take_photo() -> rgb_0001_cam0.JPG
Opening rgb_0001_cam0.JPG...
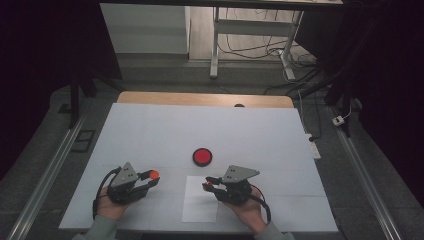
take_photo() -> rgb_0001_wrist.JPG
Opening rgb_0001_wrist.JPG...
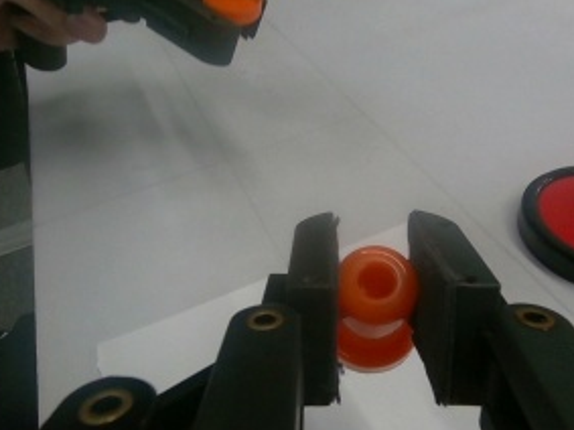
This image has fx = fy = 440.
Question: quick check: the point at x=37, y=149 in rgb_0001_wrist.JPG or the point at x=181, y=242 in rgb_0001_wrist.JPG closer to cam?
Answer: point at x=181, y=242 in rgb_0001_wrist.JPG

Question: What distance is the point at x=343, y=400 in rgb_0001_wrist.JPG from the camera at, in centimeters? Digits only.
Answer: 15.7

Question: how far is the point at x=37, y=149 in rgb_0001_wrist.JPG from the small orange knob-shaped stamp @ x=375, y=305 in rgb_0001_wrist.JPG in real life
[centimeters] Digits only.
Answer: 28.4

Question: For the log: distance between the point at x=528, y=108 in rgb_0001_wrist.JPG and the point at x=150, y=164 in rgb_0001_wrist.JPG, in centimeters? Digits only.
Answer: 23.6

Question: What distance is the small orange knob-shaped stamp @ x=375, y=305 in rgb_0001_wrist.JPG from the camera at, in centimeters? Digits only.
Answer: 7.8

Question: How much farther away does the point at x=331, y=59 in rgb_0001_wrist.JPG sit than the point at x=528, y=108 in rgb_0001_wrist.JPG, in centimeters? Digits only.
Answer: 7.0

